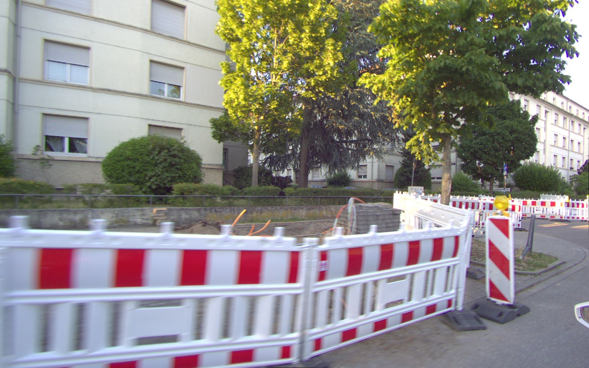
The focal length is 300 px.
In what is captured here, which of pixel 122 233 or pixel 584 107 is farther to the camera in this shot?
pixel 584 107

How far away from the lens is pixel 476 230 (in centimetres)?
951

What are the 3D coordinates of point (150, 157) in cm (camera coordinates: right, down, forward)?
(-472, -90, 976)

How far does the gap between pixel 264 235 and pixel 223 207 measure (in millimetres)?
1533

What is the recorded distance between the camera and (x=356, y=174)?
36553 mm

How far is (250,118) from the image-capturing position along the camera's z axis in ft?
42.1

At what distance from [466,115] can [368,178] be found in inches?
1093

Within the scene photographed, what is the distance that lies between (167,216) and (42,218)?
2.74 m

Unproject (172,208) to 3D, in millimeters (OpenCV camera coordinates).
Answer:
(-3506, 593, 8536)

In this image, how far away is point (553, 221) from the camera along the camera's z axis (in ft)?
47.6

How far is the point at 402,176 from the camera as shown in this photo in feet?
97.9

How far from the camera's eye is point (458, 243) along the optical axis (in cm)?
351

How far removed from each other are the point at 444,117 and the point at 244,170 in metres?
12.3

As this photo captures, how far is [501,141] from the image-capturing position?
2371cm

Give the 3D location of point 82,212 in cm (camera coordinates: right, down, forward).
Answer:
(-537, 63, 754)

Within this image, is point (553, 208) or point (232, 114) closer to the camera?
point (232, 114)

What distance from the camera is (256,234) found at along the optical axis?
8.54m

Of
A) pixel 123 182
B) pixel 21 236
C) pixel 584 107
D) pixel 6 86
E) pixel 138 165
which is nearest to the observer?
pixel 21 236

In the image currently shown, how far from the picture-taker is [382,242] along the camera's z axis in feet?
20.2

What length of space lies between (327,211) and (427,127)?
4.67m

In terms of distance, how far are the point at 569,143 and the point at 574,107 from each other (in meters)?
6.83

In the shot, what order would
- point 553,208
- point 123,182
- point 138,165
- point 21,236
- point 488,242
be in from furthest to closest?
point 553,208 → point 138,165 → point 123,182 → point 21,236 → point 488,242

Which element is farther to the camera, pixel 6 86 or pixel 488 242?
pixel 6 86
